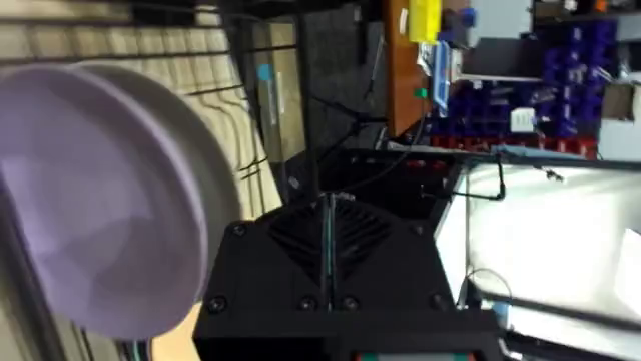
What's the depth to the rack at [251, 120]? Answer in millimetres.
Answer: 465
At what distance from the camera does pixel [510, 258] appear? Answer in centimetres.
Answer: 309.9
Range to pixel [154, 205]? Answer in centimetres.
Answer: 21.8
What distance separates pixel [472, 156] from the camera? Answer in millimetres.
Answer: 2992
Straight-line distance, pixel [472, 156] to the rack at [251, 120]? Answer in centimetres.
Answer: 284.2
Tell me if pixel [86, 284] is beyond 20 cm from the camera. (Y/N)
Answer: Y
